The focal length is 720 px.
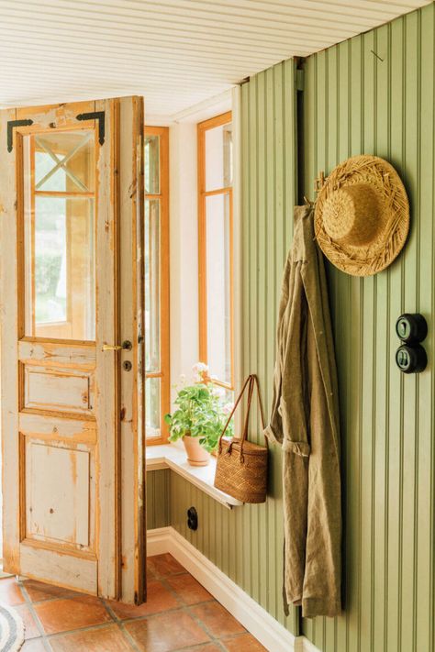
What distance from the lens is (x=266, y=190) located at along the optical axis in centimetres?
291

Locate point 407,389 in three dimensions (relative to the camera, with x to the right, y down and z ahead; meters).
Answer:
(0.58, 0.19, 2.20)

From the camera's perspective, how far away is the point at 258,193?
2.97m

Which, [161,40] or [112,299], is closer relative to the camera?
[161,40]

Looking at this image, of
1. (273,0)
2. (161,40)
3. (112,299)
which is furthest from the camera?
(112,299)

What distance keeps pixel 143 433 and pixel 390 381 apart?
132cm

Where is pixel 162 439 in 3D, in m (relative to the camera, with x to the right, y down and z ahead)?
(-0.31, 0.65, 4.10)

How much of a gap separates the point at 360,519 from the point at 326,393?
1.44 ft

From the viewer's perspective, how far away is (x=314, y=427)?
98.5 inches

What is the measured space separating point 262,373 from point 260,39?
1294 millimetres

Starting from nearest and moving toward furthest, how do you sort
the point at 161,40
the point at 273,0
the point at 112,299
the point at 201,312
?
1. the point at 273,0
2. the point at 161,40
3. the point at 112,299
4. the point at 201,312

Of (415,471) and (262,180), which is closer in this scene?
(415,471)

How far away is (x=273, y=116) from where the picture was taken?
283 centimetres

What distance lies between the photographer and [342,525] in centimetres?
251

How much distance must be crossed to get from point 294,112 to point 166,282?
5.17 feet

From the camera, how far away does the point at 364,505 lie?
2416 millimetres

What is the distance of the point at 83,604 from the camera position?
3.33 metres

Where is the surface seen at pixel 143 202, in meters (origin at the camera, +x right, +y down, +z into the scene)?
(-0.32, -0.54, 3.10)

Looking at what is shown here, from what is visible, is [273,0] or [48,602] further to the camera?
[48,602]

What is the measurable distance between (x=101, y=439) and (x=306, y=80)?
175 cm

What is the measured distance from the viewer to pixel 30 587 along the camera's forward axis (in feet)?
11.5

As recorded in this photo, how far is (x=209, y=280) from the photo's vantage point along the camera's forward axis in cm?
392

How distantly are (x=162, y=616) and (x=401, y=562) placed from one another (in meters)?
1.39
